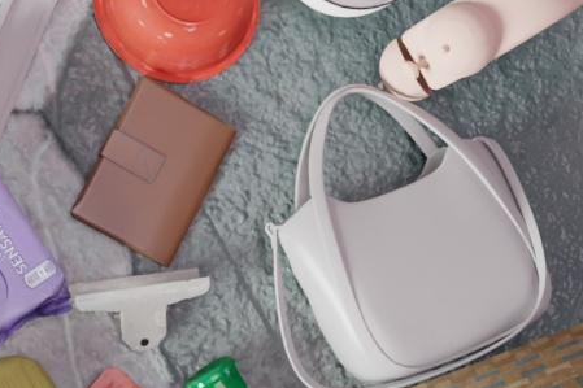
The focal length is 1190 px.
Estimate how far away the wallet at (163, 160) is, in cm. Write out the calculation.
Edge pixels: (190, 101), (118, 241)
Real size ~ 11.8 cm
Size in pixels = sqrt((190 - 118)**2 + (241 - 101)**2) = 157 px
Depth = focal length * real size / size in pixels = 1190 * 11.8 / 157 = 89.4 cm
